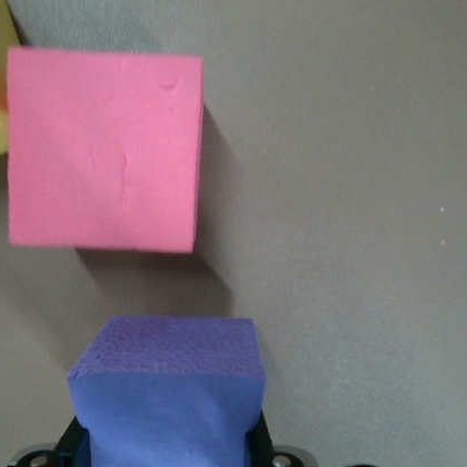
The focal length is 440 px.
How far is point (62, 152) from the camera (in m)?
0.134
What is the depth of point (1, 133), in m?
0.163
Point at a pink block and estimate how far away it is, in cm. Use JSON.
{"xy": [106, 126], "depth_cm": 13.3}
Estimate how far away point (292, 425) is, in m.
0.213
